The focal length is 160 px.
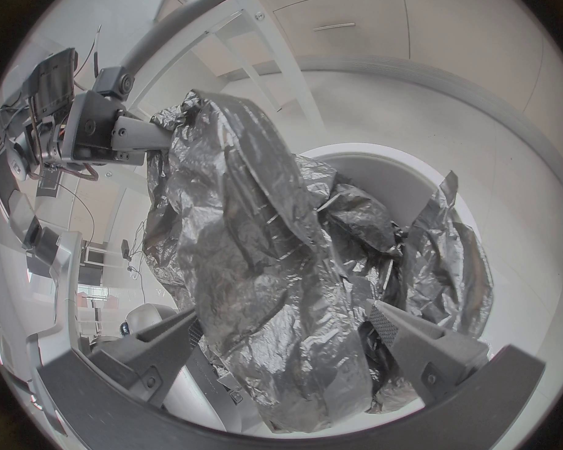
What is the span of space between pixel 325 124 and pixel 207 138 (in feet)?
1.653

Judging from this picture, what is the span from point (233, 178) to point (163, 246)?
0.384 ft

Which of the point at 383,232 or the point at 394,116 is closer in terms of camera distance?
the point at 383,232

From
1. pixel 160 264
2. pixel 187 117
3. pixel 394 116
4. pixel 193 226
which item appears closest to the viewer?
pixel 193 226

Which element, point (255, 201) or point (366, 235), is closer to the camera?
point (255, 201)

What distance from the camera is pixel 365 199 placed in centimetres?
10.5

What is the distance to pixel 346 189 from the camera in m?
0.111

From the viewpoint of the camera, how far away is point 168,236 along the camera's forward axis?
0.130 metres

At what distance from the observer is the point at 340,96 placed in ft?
1.479

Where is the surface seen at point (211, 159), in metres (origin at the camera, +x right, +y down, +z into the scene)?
(-0.033, -0.031, 0.068)

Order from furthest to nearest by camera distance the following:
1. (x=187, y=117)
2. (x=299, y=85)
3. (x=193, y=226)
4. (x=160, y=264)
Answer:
1. (x=299, y=85)
2. (x=160, y=264)
3. (x=187, y=117)
4. (x=193, y=226)

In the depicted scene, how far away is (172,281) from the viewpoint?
4.95 inches

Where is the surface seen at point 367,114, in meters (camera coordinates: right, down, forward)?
(0.264, -0.340, 0.388)

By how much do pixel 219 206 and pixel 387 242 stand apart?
0.116 m

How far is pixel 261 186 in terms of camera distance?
69 millimetres

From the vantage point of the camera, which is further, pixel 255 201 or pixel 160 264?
pixel 160 264

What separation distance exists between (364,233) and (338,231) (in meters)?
0.020

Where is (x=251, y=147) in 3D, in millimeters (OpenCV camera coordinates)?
(-14, -36, 68)

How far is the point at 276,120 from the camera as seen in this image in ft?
1.844

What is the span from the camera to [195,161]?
0.239 ft

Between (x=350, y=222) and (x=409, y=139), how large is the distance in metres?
0.423

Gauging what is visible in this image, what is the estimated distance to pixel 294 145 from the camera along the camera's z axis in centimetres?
48.2

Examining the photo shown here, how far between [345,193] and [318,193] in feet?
0.065
